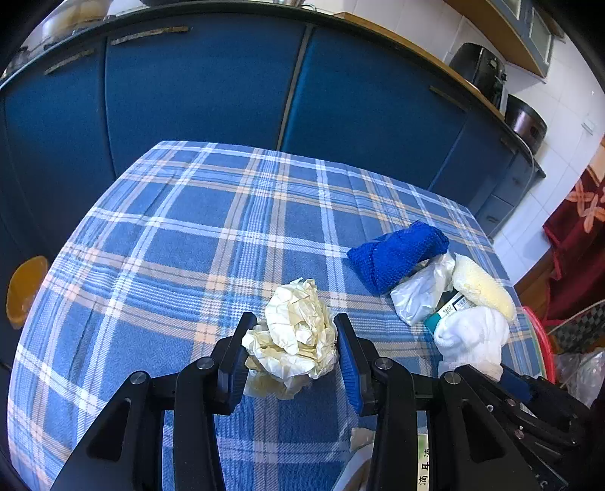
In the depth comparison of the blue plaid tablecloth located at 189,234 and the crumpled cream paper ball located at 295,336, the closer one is the crumpled cream paper ball.
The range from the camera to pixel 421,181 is 584mm.
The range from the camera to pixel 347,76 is 341mm.
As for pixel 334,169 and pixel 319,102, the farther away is pixel 319,102.
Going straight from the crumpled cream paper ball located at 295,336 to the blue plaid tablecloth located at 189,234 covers 129mm.
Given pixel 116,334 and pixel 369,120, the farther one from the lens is pixel 369,120.
